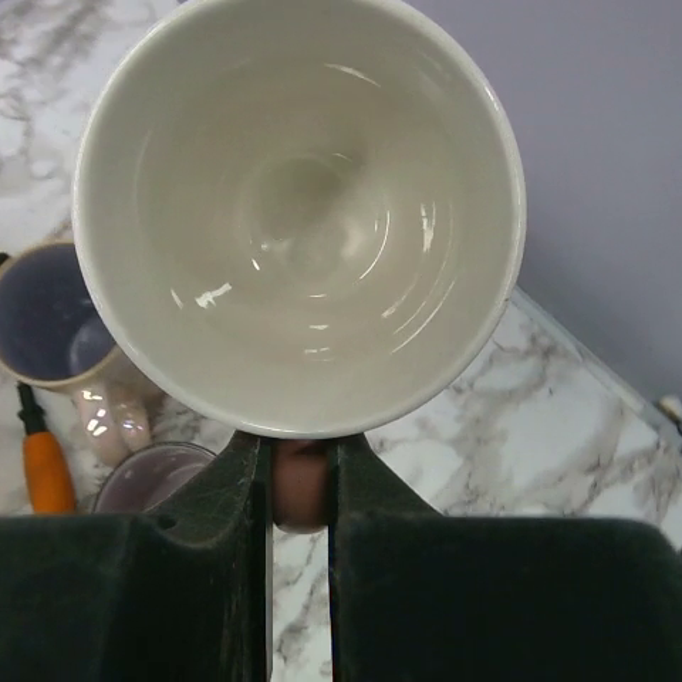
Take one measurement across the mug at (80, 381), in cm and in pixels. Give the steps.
True size ≈ 12.9 cm
Endpoints: (9, 260), (124, 456)
Size in the image = √((124 - 9)² + (456 - 260)²) = 227 px
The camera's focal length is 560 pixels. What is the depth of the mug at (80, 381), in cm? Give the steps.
Distance from the camera = focal length · true size / size in the image = 560 · 12.9 / 227 = 31.8 cm
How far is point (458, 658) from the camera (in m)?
0.029
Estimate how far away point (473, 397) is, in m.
0.420
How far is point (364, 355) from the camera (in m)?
0.124
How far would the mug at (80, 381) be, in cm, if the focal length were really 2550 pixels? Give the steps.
Distance from the camera = focal length · true size / size in the image = 2550 · 12.9 / 227 = 144.9 cm
